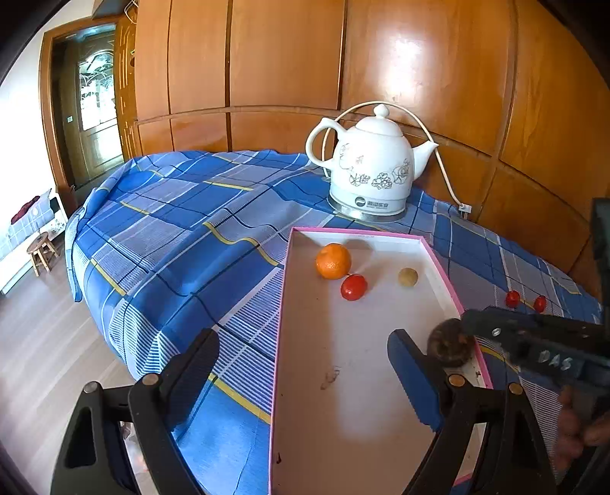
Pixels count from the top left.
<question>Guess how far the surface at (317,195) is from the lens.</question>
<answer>It's 44.5 cm away.</answer>
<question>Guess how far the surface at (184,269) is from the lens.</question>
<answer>It's 27.1 cm away.</answer>
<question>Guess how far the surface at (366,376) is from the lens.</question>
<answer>It's 18.6 cm away.</answer>
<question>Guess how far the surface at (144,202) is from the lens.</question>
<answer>It's 43.8 cm away.</answer>
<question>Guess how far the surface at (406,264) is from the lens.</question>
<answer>It's 30.1 cm away.</answer>
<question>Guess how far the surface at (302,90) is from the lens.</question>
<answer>It's 48.5 cm away.</answer>
